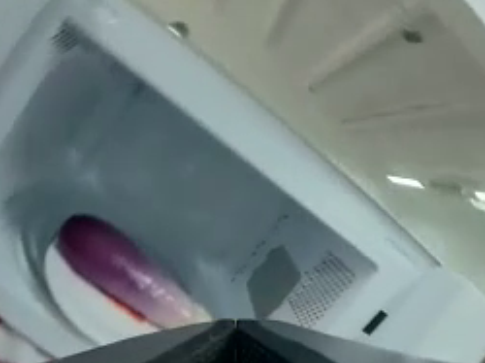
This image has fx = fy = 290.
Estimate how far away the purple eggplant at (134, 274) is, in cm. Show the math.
Real span ≈ 4.4 cm
Endpoints: (115, 299), (148, 258)
Span in the image = √((148 − 115)² + (299 − 258)²) = 53 px
Depth = focal length × real span ÷ span in the image = 290 × 4.4 ÷ 53 = 24.1 cm
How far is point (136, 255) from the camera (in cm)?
24.0
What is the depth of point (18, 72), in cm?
15.0
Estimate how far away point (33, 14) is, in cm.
13.3
